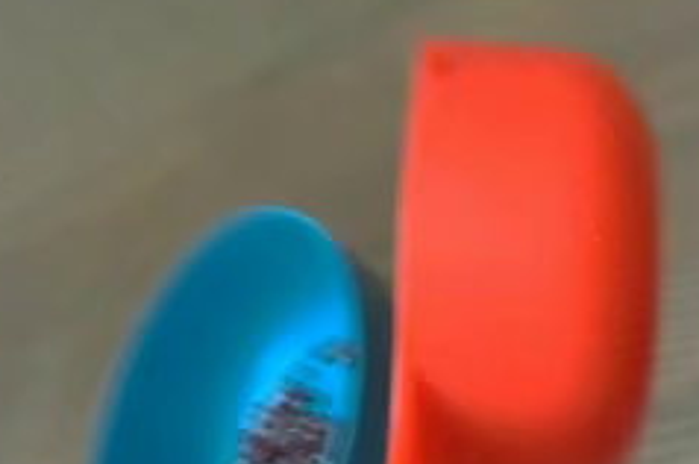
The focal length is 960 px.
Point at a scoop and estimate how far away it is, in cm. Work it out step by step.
Location: (527, 274)
Edges: (396, 384), (645, 401)
Span in the image = √((645 − 396)² + (401 − 384)²) = 250 px
Physical span ≈ 2.8 cm
Depth = focal length × physical span / span in the image = 960 × 2.8 / 250 = 10.8 cm
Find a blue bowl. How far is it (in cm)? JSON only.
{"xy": [265, 295], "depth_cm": 41.6}
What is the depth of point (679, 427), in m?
0.331
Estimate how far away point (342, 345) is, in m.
0.414
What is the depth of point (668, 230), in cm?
36.6
